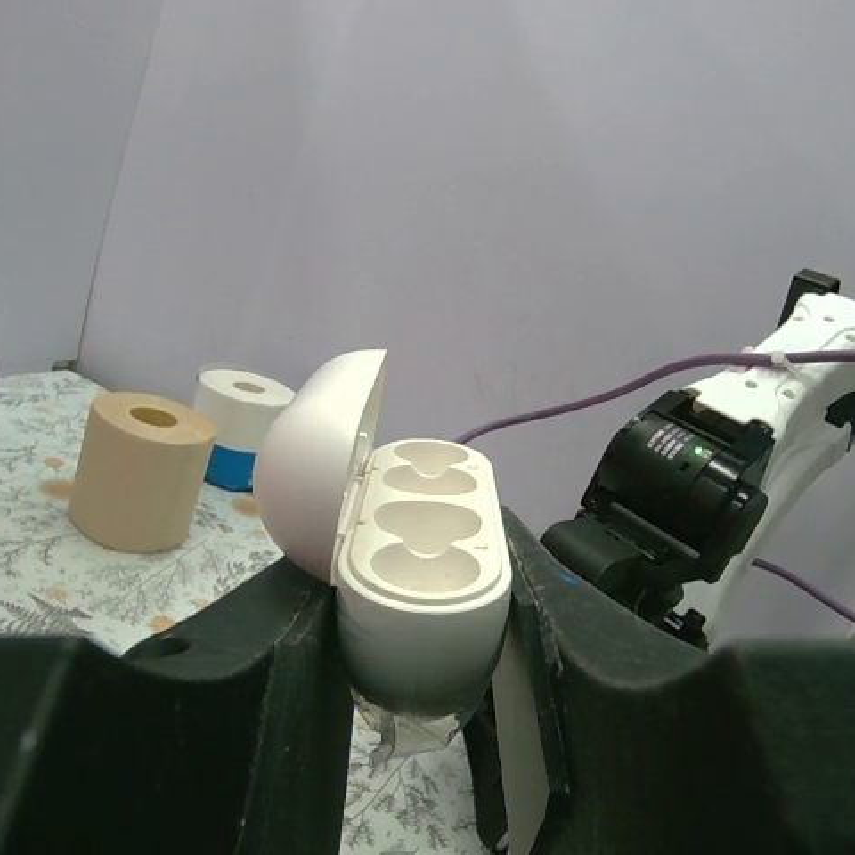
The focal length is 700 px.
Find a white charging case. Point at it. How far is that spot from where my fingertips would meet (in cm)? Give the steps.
Where the fingertips would meet: pixel (424, 518), depth ≈ 14.9 cm
White charging case: pixel (396, 524), depth ≈ 11.1 cm
Forward = object depth - fingertip depth = 11.1 - 14.9 = -3.8 cm
Right of the fingertips ≈ -0.4 cm
Down from the fingertips ≈ -0.4 cm
Distance = √(forward² + right² + down²) = √((-3.8)² + (-0.4)² + (-0.4)²) = 3.8 cm
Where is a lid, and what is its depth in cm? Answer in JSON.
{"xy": [312, 455], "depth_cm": 10.0}
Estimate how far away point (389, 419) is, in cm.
85.7
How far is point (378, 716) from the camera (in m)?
0.103
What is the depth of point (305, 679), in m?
0.072
